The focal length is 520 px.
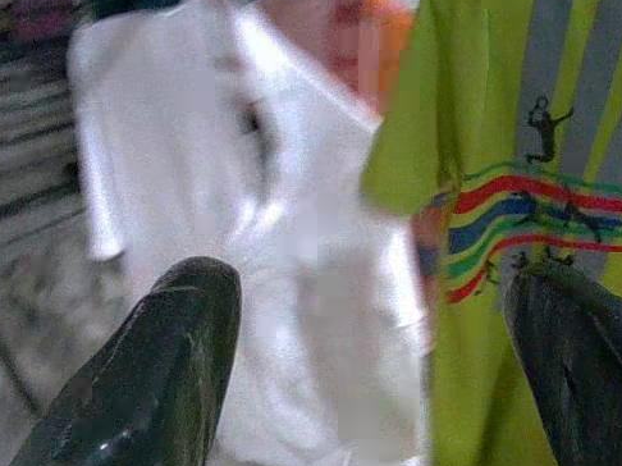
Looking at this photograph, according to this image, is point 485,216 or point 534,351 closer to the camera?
point 534,351

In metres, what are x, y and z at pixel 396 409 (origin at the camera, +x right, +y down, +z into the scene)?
(0.116, 0.241, 0.696)

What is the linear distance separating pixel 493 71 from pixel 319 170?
0.264 meters

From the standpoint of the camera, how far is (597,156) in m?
0.311

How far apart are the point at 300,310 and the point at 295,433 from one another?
0.797 feet

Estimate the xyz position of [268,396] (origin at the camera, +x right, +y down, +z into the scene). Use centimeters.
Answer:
(-5.9, 22.7, 71.9)

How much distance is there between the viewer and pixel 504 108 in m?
0.328

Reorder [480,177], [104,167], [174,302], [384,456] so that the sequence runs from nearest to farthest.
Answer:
[174,302], [480,177], [104,167], [384,456]

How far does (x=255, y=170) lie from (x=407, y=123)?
0.839ft

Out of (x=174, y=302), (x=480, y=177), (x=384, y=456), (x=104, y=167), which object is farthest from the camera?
(x=384, y=456)

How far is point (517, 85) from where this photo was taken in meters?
0.317

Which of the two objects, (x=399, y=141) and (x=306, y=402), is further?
(x=306, y=402)

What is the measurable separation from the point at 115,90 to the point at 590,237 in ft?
1.544

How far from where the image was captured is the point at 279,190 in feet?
1.868

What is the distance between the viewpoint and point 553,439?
0.079 meters

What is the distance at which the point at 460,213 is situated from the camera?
0.372m

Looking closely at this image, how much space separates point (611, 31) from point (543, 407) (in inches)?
10.46

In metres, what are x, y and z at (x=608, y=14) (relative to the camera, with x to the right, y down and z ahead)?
(0.159, -0.117, 0.273)

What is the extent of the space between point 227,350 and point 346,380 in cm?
62.0

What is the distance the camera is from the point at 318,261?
59.6 centimetres

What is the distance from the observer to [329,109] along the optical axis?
0.533m

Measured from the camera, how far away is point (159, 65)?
540 millimetres

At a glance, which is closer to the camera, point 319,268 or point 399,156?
point 399,156
